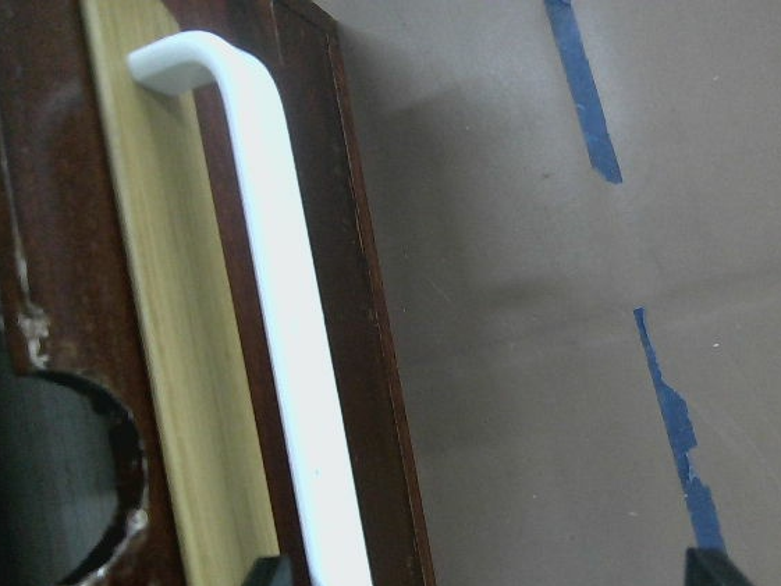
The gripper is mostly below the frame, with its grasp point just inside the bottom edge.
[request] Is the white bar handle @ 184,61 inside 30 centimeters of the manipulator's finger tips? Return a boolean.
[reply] True
